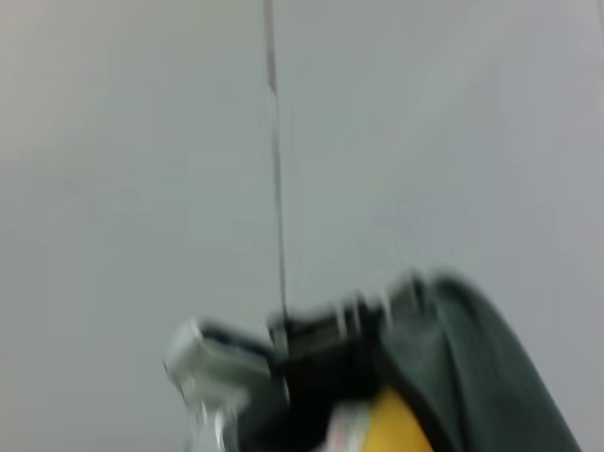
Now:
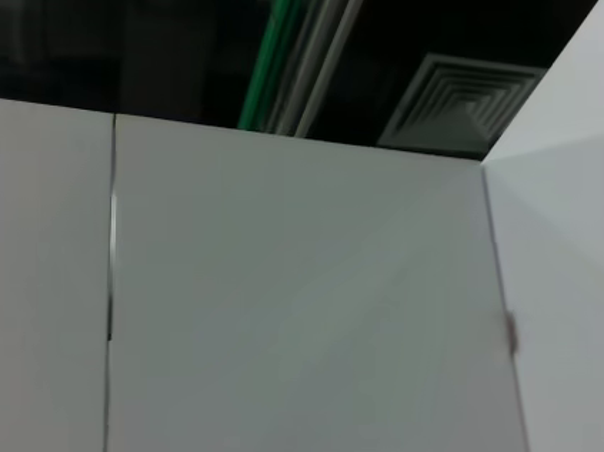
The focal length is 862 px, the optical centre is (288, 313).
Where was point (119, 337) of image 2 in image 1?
[281, 88]
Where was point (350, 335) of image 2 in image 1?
[478, 86]
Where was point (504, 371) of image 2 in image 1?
out of view
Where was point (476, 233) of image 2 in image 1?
[589, 0]
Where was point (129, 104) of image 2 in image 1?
out of view
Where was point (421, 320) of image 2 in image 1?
[541, 75]
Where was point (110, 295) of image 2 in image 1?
[274, 47]
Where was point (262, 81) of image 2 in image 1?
out of view
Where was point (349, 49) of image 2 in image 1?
out of view
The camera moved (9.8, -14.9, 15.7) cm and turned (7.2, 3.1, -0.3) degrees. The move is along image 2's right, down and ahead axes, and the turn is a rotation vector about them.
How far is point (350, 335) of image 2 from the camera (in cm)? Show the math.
Match in image 1: (478, 86)
Lens distortion: small
Corrected for the turn = (478, 86) rotated by (-7.2, -3.1, 0.3) degrees = (426, 201)
Shift in y = 201 - 335 = -134 px
Pixels from centre = 201 - 313 = -112 px
Depth = (focal length * move down - pixels from centre * move ahead) / shift = (862 * (-14.9) - (-112) * 15.7) / (-134) = (-12843.8 - (-1758.4)) / (-134) = -11085.4 / (-134) = 82.7 cm
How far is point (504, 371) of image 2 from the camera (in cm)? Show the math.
Match in image 1: out of view, so can't triangulate
Estimated depth ~ 86.9 cm
